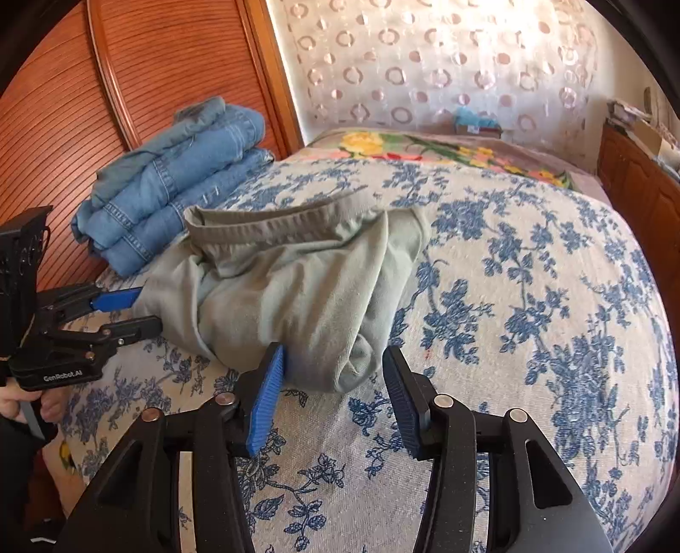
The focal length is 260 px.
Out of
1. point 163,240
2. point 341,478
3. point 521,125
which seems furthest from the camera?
point 521,125

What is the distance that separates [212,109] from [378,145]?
936 millimetres

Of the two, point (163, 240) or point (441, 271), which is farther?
point (163, 240)

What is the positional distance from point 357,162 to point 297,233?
211 mm

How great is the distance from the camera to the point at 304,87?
5.594ft

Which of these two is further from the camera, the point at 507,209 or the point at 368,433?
the point at 507,209

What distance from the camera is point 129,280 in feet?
0.826

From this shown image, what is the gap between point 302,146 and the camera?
6.872 feet

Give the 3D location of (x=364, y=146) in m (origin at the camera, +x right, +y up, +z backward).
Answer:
(0.137, 0.599, -1.042)

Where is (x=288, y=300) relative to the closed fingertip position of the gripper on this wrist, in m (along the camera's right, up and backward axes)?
(-0.023, 0.027, -0.001)

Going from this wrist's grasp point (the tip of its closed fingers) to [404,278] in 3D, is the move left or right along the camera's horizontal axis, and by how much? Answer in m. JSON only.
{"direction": "right", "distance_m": 0.040}

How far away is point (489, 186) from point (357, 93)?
189.8cm

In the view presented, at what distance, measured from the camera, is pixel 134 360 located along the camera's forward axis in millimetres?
168

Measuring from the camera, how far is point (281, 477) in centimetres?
10.2

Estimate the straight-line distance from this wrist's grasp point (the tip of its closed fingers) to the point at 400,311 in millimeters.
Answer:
52

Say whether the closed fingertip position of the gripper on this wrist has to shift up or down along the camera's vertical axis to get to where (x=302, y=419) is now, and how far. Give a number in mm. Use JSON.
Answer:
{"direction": "down", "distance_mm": 35}

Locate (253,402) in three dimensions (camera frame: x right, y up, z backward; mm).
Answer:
(-26, -39, -76)

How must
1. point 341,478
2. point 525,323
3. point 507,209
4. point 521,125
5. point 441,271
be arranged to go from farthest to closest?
point 521,125
point 507,209
point 441,271
point 525,323
point 341,478

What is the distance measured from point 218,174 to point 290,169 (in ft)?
0.343

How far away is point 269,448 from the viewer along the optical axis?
0.114 metres

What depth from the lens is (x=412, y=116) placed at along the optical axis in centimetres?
156.5

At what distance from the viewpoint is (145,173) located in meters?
0.233

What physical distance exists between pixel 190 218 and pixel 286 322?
137 millimetres

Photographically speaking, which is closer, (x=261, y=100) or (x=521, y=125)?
(x=261, y=100)

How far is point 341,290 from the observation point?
12.6 centimetres

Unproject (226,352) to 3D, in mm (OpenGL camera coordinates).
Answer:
(-62, -41, -139)

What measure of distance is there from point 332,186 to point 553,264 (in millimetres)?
237
